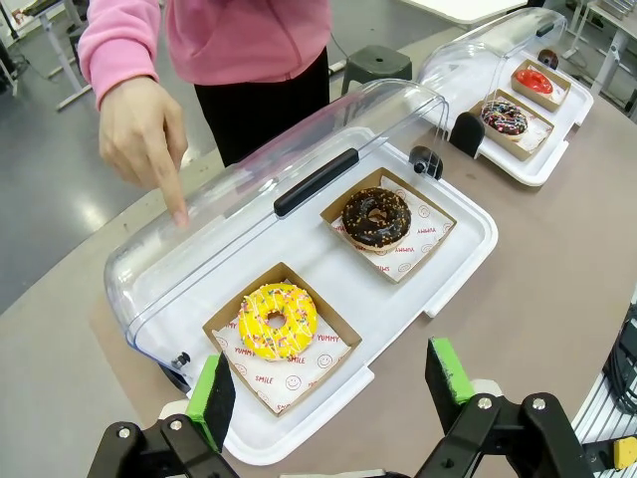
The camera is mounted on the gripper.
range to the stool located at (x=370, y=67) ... 1.559 m.
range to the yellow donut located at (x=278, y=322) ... 0.438 m.
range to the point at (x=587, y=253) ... 0.470 m.
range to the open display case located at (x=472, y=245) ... 0.473 m.
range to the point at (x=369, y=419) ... 0.381 m.
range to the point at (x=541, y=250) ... 0.478 m.
